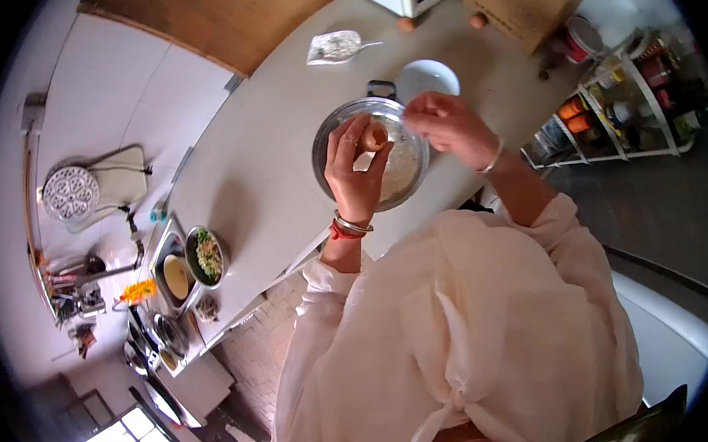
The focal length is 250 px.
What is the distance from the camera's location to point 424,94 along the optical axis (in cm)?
27.1

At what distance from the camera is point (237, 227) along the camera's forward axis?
795 millimetres

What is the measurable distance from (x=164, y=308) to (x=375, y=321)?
1.372m

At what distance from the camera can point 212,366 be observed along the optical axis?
179.2 centimetres

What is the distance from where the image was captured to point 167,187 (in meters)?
0.824

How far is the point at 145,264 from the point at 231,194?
0.938m

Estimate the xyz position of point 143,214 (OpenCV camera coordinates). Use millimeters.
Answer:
(-918, -25, 780)

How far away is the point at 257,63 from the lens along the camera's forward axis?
0.653 m

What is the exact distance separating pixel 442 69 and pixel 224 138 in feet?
2.397

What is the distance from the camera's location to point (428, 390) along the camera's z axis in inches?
5.90

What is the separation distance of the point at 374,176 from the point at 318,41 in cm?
58.0

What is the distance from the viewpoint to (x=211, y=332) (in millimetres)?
882

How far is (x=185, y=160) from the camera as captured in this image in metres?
0.808

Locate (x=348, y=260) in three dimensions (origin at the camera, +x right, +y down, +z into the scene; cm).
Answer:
(-0.9, 5.8, 36.1)

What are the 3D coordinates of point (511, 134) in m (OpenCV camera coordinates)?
(0.420, -0.231, 0.532)

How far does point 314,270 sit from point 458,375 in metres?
0.277

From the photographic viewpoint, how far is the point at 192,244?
772mm

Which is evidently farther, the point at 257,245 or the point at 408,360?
the point at 257,245

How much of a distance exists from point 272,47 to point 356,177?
0.674 m
